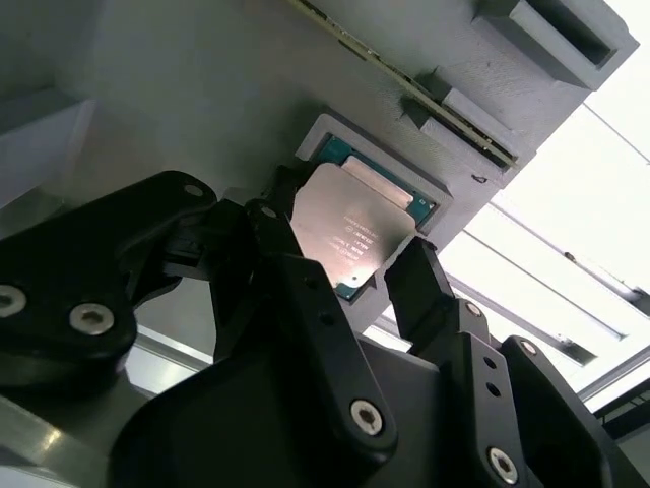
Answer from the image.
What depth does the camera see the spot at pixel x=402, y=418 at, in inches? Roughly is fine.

The depth is 3 inches.

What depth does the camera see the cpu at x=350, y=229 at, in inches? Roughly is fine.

The depth is 6 inches.

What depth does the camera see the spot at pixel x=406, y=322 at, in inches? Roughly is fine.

The depth is 5 inches.

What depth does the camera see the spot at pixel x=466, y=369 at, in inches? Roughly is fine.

The depth is 3 inches.

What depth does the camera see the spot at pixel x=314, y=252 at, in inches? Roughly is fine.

The depth is 6 inches.

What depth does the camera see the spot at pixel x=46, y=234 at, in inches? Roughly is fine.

The depth is 3 inches.

